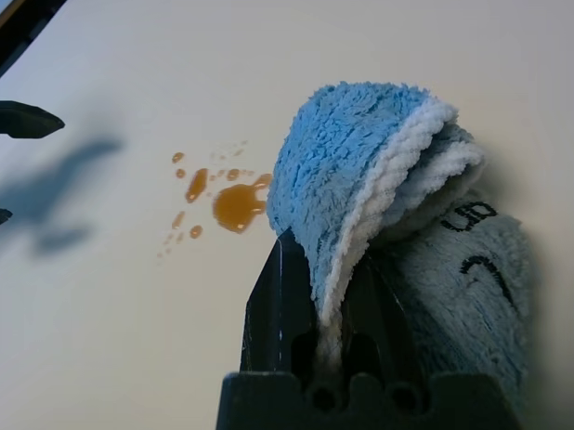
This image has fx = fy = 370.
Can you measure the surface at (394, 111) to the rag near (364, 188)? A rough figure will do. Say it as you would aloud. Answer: three centimetres
